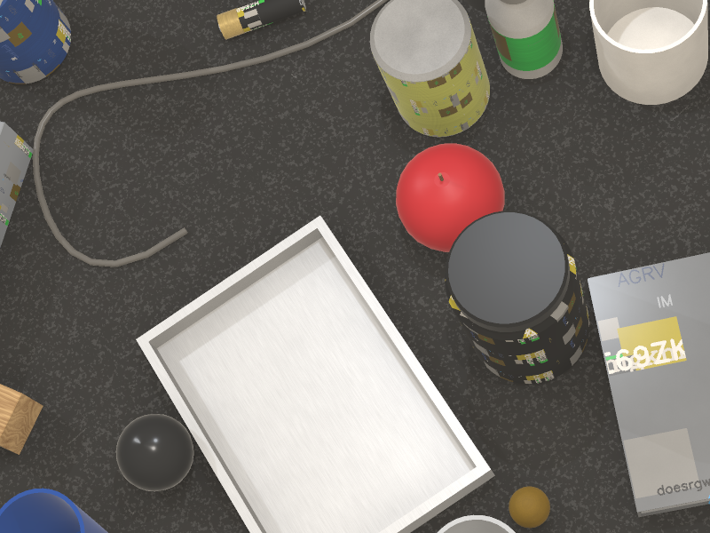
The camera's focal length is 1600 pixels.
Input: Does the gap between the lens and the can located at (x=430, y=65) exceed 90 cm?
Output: yes
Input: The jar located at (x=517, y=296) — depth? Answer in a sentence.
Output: Seen from the camera, the jar located at (x=517, y=296) lies at a depth of 103.8 cm.
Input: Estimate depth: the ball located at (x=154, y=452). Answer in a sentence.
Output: Along the camera's viewing axis, the ball located at (x=154, y=452) is 115.1 cm out.
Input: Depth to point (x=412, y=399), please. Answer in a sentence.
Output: In this image, the depth of point (x=412, y=399) is roughly 117.7 cm.
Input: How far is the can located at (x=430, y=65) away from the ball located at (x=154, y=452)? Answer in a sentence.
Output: The straight-line distance between the can located at (x=430, y=65) and the ball located at (x=154, y=452) is 34.0 cm.
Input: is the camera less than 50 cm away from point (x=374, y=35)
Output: no
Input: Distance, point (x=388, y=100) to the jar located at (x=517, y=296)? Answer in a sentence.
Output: The distance from point (x=388, y=100) to the jar located at (x=517, y=296) is 28.0 cm.
